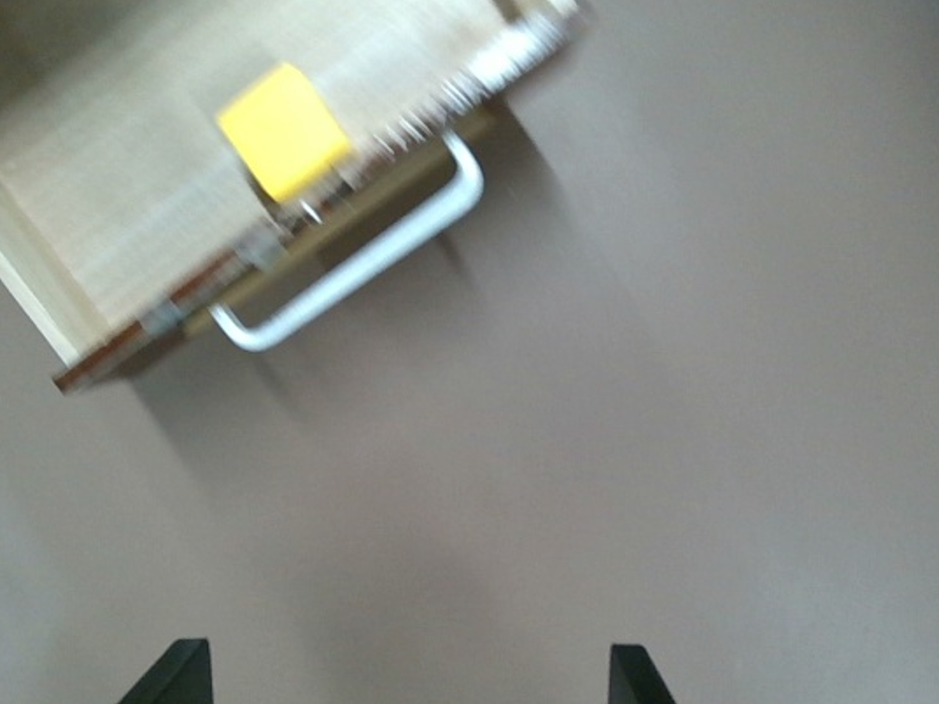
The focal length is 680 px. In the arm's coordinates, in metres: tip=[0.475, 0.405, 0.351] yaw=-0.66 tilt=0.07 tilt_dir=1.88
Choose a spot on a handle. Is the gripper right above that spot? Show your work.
Handle: at (459, 197)
Going straight down, the gripper lands at: (469, 455)
Offset right in the image ≈ 0.004 m
Offset up in the image ≈ 0.158 m
Image right, in the arm's axes = (cos(yaw), sin(yaw)) = (cos(-0.66), sin(-0.66)) = (0.790, -0.613)
Image up, in the arm's axes = (-sin(yaw), cos(yaw)) = (0.613, 0.790)
Move = offset right × image right + offset up × image up = 0.004 × (0.790, -0.613) + 0.158 × (0.613, 0.790) = (0.100, 0.122) m
Goal = tip + move = (0.475, 0.405) + (0.100, 0.122) = (0.575, 0.527) m
Length of the move = √(0.100² + 0.122²) = 0.158 m
Lined up (within 0.02 m)? 0.158 ≥ 0.02, so no
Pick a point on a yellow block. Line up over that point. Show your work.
Yellow block: at (279, 123)
Going straight down, the gripper lands at: (469, 455)
Offset right in the image ≈ -0.086 m
Offset up in the image ≈ 0.192 m
Image right, in the arm's axes = (cos(yaw), sin(yaw)) = (cos(-0.66), sin(-0.66)) = (0.790, -0.613)
Image up, in the arm's axes = (-sin(yaw), cos(yaw)) = (0.613, 0.790)
Move = offset right × image right + offset up × image up = -0.086 × (0.790, -0.613) + 0.192 × (0.613, 0.790) = (0.050, 0.204) m
Goal = tip + move = (0.475, 0.405) + (0.050, 0.204) = (0.525, 0.609) m
Length of the move = √(0.050² + 0.204²) = 0.210 m
Already lined up (within 0.02 m)? 0.210 ≥ 0.02, so no
